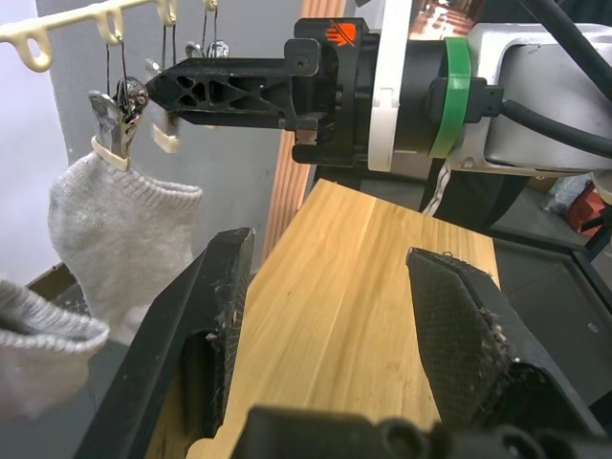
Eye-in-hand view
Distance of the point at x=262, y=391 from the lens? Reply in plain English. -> The distance from the camera to the point at x=262, y=391 comes out to 343mm.
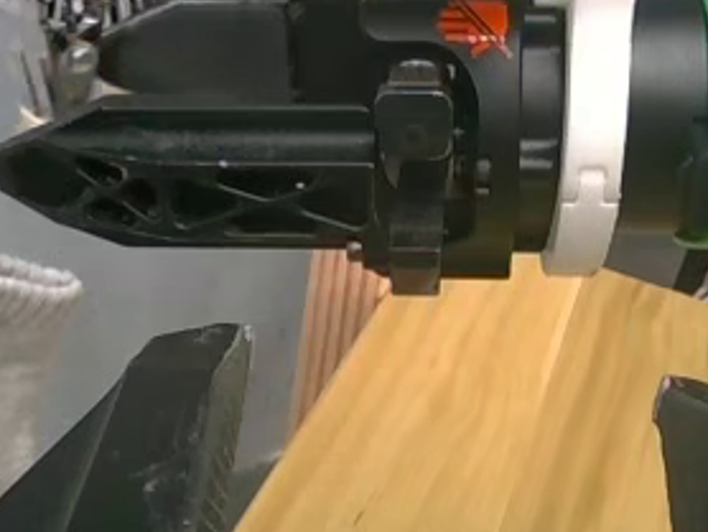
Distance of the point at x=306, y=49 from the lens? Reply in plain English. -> The distance from the camera to the point at x=306, y=49 comes out to 193mm.
